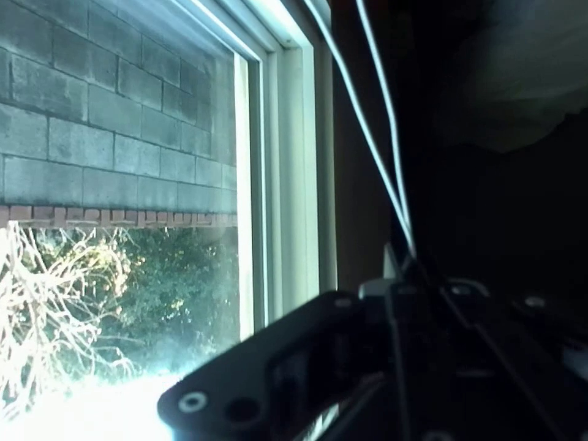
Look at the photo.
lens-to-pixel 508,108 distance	39.1 inches.
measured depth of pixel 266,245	20.9 inches.
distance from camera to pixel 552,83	34.7 inches.
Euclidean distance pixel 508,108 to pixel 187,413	42.5 inches.
